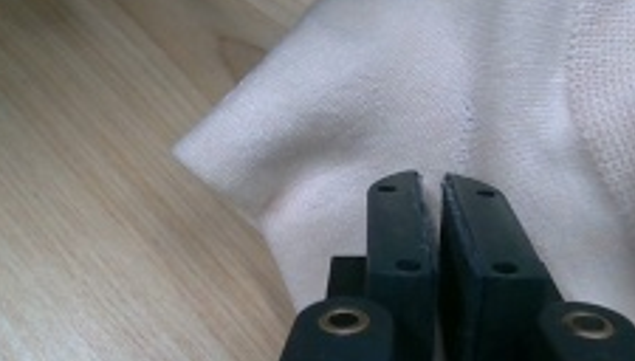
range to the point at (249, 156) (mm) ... 103
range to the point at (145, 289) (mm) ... 120
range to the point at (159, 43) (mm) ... 151
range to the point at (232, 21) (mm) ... 153
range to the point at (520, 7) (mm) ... 91
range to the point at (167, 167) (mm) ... 133
